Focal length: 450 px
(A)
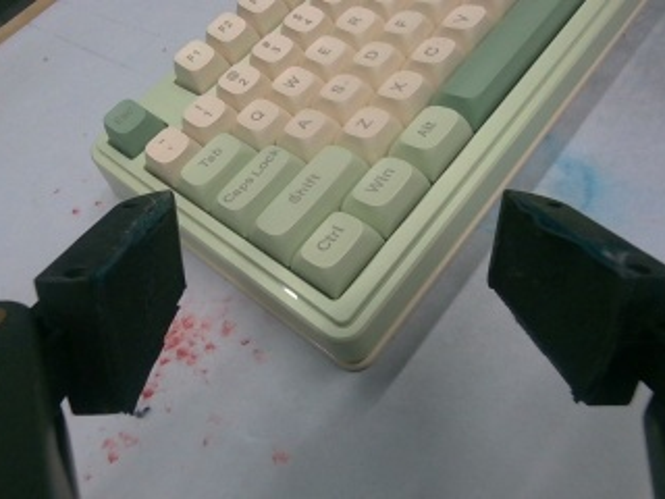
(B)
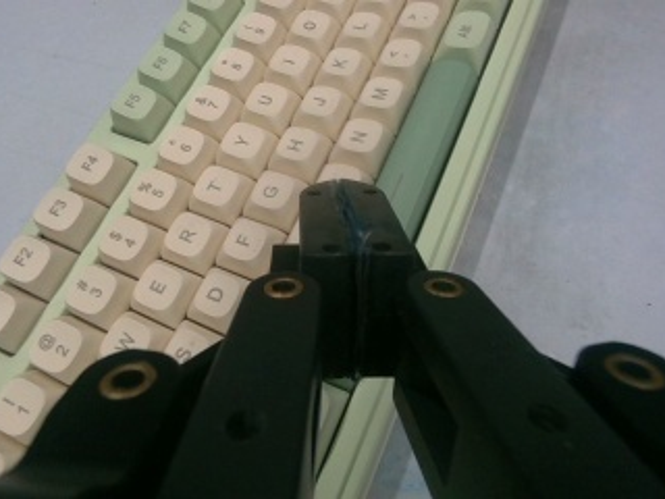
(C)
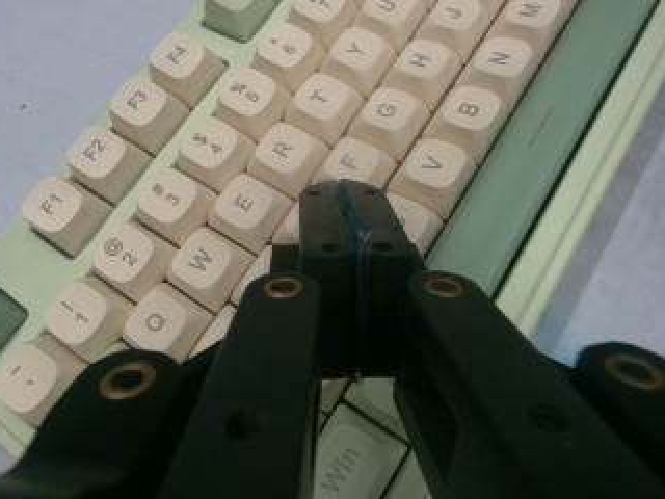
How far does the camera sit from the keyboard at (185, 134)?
13.3 cm

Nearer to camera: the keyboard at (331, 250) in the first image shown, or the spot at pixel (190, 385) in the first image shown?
The keyboard at (331, 250) in the first image shown

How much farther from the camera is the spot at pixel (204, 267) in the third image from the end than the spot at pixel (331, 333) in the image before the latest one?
8.3 cm

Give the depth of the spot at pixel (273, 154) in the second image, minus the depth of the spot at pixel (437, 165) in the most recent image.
3.6 cm

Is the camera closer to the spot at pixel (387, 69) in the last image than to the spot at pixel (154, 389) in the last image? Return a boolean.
False

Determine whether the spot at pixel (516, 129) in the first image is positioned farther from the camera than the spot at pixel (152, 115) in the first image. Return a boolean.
False

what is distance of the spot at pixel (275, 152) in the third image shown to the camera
12.3 cm

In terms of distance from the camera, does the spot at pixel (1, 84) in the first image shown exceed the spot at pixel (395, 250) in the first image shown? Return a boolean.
True

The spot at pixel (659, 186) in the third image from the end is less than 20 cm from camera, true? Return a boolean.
True

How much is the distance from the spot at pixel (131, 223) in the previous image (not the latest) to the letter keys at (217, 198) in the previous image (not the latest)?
2.9 cm

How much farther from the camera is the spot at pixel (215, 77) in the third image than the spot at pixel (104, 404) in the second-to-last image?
8.2 cm

